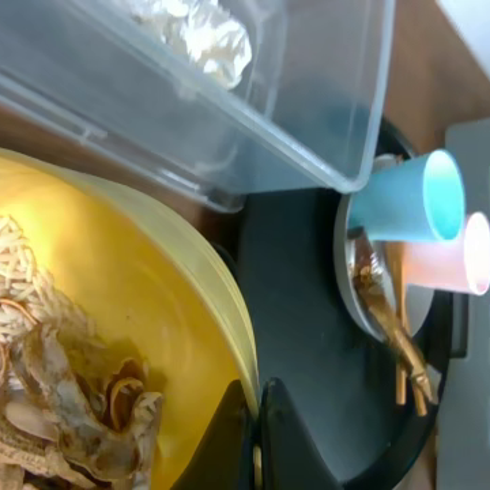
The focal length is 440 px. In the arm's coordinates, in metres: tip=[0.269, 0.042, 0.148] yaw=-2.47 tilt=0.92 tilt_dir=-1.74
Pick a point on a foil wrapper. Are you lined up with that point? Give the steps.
Foil wrapper: at (195, 26)
Spot straight below the gripper: (22, 338)
Offset right in the image ≈ 0.067 m
Offset up in the image ≈ 0.171 m
Image right, in the arm's axes = (cos(yaw), sin(yaw)) = (cos(-2.47), sin(-2.47)) = (-0.783, -0.622)
Image up, in the arm's axes = (-sin(yaw), cos(yaw)) = (0.622, -0.783)
Move = offset right × image right + offset up × image up = 0.067 × (-0.783, -0.622) + 0.171 × (0.622, -0.783) = (0.054, -0.176) m
New position = tip + move = (0.269, 0.042) + (0.054, -0.176) = (0.323, -0.134) m
Length of the move = √(0.054² + (-0.176)²) = 0.184 m
Lined up (within 0.02 m)? 0.184 ≥ 0.02, so no
